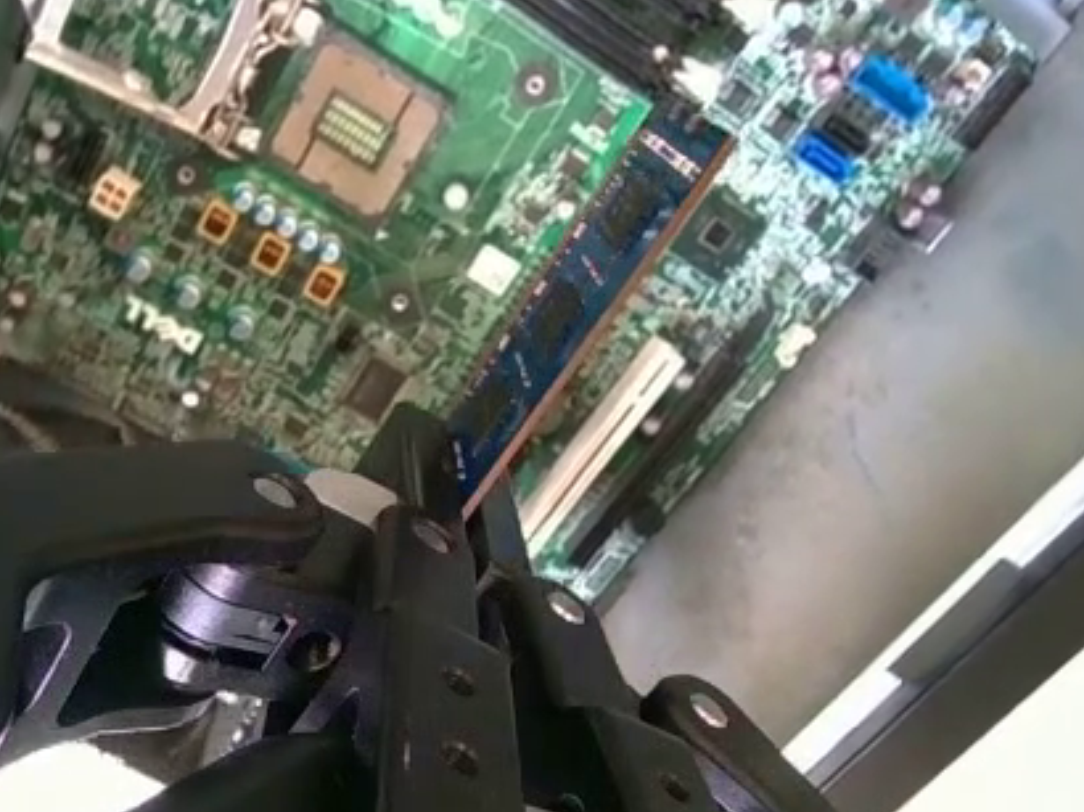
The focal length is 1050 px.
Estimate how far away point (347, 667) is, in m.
0.102
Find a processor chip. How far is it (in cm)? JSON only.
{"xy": [360, 120], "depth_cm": 30.5}
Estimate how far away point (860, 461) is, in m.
0.291
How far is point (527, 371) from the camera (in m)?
0.143
